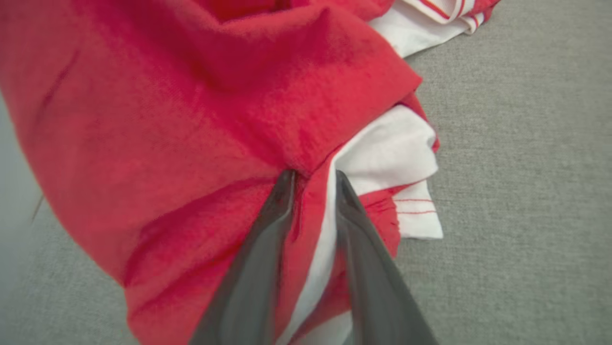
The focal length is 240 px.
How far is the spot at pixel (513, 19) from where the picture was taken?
0.153 m or so.

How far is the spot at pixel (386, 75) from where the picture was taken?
0.098 m or so.

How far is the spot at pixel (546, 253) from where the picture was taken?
0.099 m or so.

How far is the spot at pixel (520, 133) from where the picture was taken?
0.120 m or so.

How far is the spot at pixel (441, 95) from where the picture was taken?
0.135 m or so.

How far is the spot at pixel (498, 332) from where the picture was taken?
0.092 m or so.

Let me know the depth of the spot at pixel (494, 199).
0.110 m from the camera.

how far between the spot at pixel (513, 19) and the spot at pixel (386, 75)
About 0.138 m, straight-line.

